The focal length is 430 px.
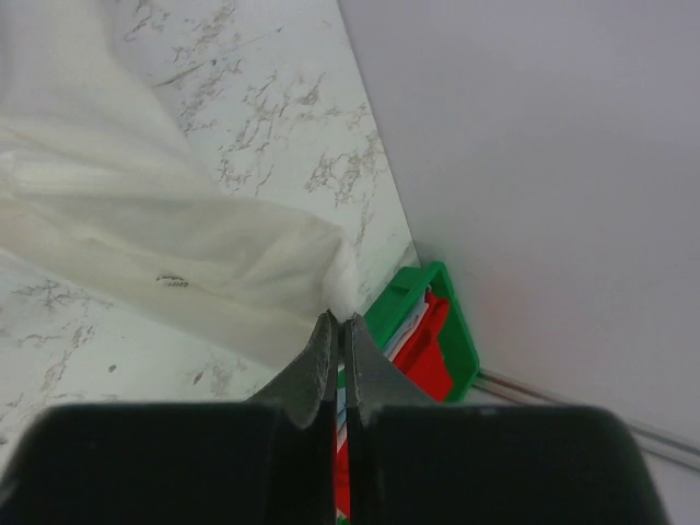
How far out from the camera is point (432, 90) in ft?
1.50

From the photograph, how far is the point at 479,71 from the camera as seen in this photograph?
41.3 cm

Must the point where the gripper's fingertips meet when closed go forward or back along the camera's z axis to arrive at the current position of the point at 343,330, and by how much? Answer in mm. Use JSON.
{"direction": "back", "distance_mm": 22}

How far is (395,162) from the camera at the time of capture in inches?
21.80

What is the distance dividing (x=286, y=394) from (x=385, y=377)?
21 millimetres

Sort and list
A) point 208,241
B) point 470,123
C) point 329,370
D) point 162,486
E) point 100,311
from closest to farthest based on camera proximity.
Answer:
point 162,486
point 329,370
point 208,241
point 100,311
point 470,123

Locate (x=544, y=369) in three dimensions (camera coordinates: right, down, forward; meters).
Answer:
(0.281, 0.152, 0.610)

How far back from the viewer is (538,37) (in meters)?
0.36

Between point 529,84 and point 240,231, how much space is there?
0.33 metres

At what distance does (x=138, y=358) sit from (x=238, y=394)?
0.12 meters

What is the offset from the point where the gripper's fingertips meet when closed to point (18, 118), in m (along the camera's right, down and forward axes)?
(-0.161, -0.092, 0.060)

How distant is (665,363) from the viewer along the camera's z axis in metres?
0.47

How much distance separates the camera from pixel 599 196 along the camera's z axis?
411 millimetres

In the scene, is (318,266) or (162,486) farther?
(318,266)

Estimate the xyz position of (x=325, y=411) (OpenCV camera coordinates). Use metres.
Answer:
(-0.004, 0.025, 0.072)

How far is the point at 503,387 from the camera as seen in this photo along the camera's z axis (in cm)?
67.5

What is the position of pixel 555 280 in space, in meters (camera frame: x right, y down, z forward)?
(0.246, 0.020, 0.506)

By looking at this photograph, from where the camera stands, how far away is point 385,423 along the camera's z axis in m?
0.04

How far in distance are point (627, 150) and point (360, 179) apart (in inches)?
10.93

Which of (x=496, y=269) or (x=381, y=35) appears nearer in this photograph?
(x=381, y=35)

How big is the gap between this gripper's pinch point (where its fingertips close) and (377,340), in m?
0.36

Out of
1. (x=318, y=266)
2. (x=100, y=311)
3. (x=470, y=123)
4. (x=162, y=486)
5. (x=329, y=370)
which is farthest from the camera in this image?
(x=470, y=123)

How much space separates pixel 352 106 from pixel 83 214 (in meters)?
0.36

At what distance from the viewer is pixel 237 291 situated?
203mm

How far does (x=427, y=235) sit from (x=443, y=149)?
0.462 ft

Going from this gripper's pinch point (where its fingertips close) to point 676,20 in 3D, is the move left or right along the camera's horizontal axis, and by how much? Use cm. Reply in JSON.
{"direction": "right", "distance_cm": 23.5}

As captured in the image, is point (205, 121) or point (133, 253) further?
point (205, 121)
